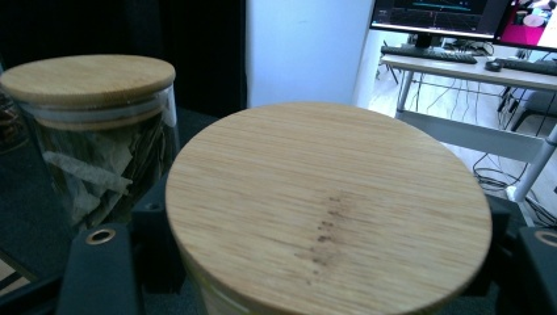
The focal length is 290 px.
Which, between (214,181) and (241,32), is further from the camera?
(241,32)

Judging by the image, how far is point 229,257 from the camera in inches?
2.17

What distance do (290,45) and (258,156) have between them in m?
1.754

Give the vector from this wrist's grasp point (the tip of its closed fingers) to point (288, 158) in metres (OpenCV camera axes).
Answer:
(-0.006, -0.006, -0.032)

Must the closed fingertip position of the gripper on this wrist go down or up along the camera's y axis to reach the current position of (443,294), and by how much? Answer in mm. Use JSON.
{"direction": "down", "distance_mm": 18}

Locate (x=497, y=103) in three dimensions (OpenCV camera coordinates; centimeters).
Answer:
(215.5, -52.8, 277.8)

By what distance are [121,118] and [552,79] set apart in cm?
160.9

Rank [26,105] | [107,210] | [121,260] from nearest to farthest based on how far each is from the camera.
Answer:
[121,260] → [26,105] → [107,210]

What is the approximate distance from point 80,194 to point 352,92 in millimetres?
1700

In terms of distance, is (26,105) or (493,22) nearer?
(26,105)

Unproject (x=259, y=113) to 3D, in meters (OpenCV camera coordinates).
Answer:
(-0.006, -0.015, 0.100)

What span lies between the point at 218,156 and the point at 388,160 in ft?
0.156

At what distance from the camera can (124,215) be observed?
13.8 centimetres

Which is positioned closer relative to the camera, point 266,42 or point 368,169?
point 368,169

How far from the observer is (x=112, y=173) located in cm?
12.9

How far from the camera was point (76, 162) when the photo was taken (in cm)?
12.4

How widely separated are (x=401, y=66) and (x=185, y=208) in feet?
4.667

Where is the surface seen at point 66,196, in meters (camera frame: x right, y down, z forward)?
(-0.102, 0.019, 0.137)

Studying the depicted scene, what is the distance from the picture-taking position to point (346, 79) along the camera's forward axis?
1675mm

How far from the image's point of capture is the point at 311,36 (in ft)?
5.350

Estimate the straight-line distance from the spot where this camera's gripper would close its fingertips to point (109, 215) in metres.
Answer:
0.096

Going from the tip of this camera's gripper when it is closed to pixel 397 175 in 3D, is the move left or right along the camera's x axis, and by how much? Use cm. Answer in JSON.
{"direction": "right", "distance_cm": 2.3}

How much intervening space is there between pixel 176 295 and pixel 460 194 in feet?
0.366

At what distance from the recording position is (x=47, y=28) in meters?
1.048

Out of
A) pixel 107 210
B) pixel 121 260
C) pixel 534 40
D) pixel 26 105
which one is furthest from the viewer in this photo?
pixel 534 40

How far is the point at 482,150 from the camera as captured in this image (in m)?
1.637

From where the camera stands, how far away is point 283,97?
6.165 ft
